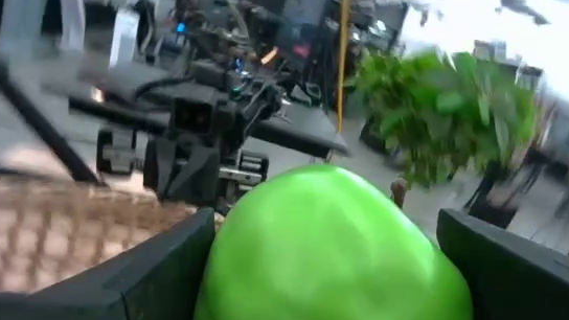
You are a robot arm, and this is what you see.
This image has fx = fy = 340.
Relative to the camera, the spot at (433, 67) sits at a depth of 39.6 cm.
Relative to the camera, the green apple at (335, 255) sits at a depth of 7.6 cm.
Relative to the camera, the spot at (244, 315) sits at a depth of 7.6 cm.
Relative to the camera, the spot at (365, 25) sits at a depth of 111.6 cm.
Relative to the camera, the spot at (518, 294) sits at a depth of 7.1 cm.
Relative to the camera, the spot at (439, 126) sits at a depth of 37.9 cm.
